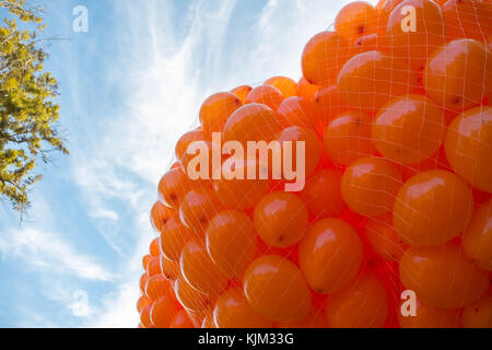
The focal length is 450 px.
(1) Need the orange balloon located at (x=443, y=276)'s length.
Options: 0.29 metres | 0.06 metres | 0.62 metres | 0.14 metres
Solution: 0.29 metres
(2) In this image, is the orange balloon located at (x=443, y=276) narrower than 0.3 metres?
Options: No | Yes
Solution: Yes
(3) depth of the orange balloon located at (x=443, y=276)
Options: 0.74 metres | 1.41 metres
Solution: 1.41 metres
